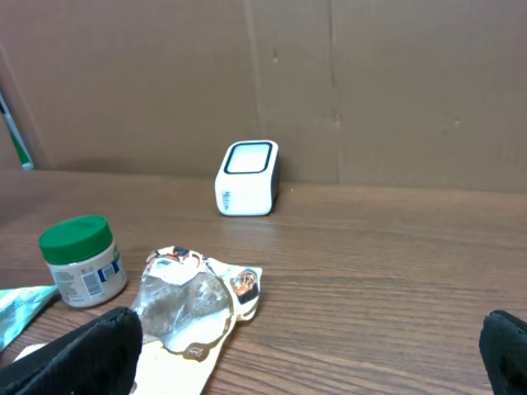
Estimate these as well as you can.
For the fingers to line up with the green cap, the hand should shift 25 cm left.
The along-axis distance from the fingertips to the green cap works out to 25 cm.
